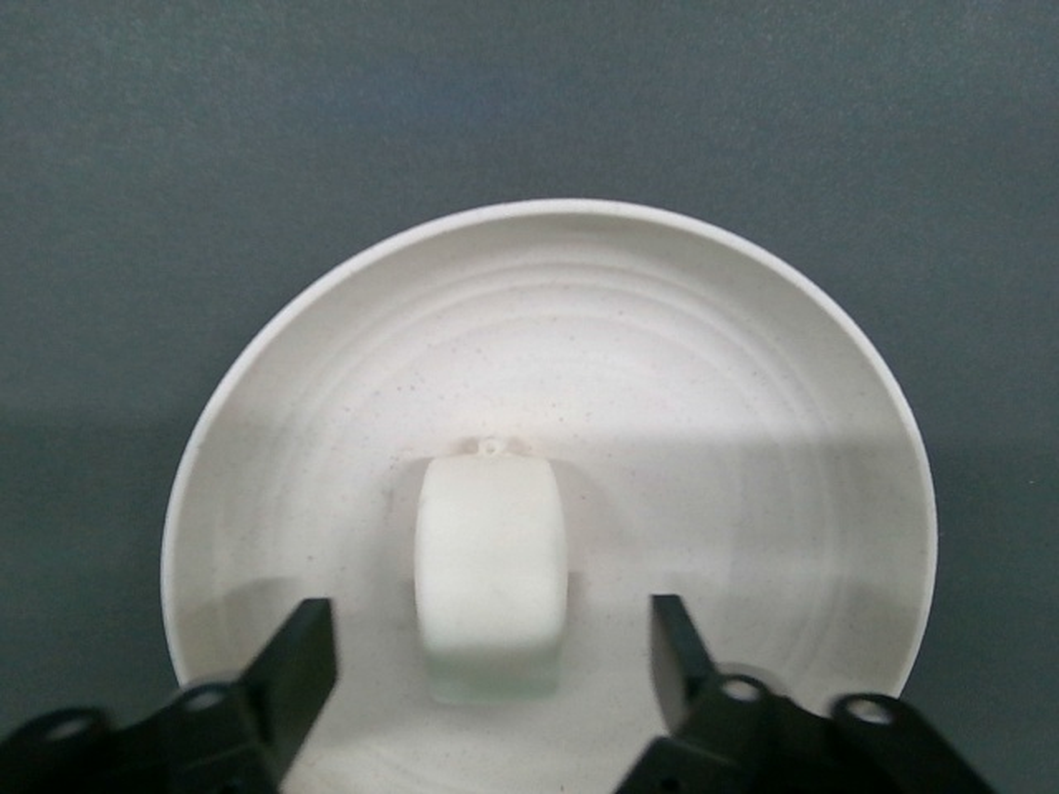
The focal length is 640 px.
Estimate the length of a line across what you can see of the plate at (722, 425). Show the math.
True span: about 19.3 cm
Edge pixels: (170, 498), (931, 493)
Span in the image = sqrt((931 - 170)^2 + (498 - 493)^2) = 761 px
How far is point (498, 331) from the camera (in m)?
0.173
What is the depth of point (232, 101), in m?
0.160
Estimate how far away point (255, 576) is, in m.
0.172
